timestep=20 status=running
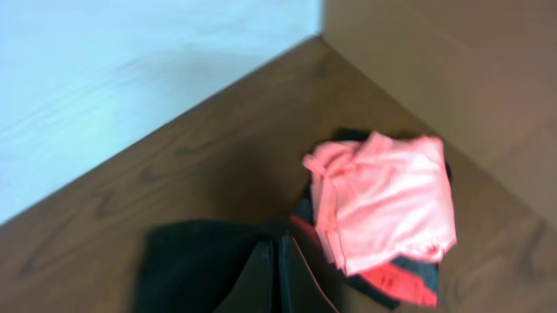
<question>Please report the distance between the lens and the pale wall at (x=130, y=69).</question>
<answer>0.436 metres.</answer>
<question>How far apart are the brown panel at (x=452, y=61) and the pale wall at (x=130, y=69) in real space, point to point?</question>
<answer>0.478 metres.</answer>
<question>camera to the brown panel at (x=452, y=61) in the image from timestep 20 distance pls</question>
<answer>0.396 metres.</answer>
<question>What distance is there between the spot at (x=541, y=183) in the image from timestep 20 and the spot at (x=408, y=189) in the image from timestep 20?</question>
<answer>0.182 metres.</answer>
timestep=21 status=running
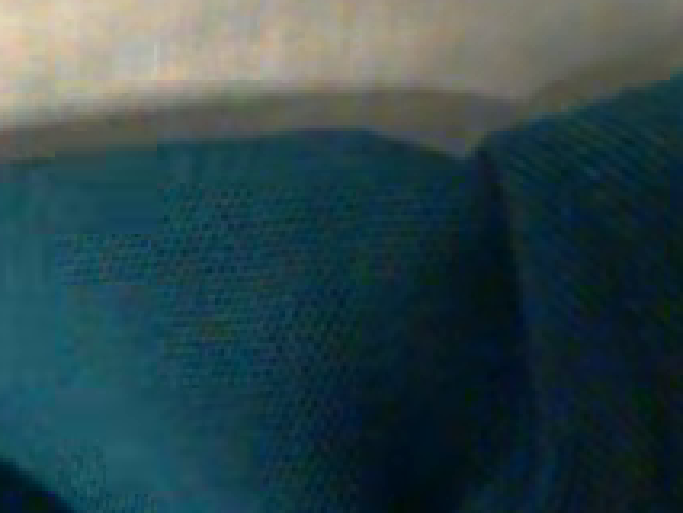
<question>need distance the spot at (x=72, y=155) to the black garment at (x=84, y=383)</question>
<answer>0.024 metres.</answer>
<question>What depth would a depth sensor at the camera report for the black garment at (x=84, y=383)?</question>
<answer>0.108 metres.</answer>
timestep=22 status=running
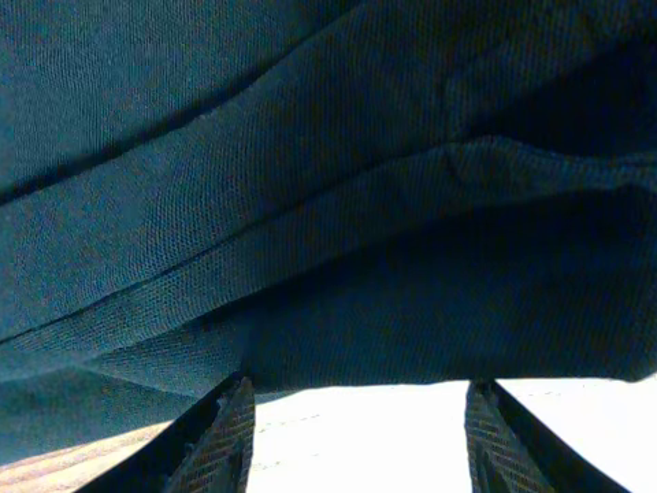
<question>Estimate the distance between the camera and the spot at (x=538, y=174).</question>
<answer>0.073 metres.</answer>
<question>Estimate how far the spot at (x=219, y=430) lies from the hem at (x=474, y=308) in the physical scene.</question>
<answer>0.052 metres.</answer>
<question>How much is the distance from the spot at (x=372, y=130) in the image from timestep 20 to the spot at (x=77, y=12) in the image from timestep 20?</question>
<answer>0.470 metres.</answer>
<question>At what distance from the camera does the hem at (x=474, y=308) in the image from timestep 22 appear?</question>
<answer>0.087 metres.</answer>
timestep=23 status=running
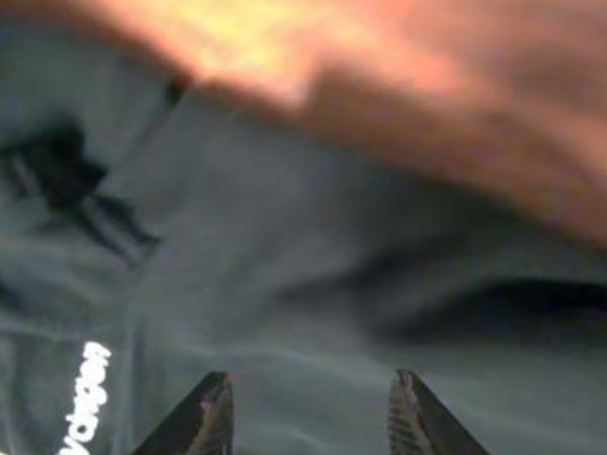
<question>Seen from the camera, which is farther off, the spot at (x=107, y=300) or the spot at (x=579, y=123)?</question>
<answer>The spot at (x=107, y=300).</answer>
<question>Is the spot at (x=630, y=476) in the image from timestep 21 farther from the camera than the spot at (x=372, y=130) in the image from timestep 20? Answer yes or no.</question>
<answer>No.</answer>
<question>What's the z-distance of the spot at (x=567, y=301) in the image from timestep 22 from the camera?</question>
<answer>0.080 metres.</answer>
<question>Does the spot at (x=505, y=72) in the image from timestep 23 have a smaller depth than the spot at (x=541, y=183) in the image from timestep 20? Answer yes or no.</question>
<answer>Yes.</answer>
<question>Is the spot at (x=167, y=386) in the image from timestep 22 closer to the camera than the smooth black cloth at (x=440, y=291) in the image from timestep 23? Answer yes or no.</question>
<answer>Yes.</answer>
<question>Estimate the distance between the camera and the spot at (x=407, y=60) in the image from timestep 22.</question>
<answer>0.078 metres.</answer>
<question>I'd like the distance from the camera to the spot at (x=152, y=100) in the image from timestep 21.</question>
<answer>0.112 metres.</answer>
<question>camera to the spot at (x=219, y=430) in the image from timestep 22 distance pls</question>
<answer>0.074 metres.</answer>
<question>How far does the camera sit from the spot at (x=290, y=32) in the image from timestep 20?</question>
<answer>0.584 metres.</answer>
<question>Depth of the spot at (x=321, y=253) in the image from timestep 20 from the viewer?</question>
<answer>0.412 metres.</answer>
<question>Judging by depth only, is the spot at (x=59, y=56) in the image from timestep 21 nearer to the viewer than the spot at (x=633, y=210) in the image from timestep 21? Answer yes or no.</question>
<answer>No.</answer>
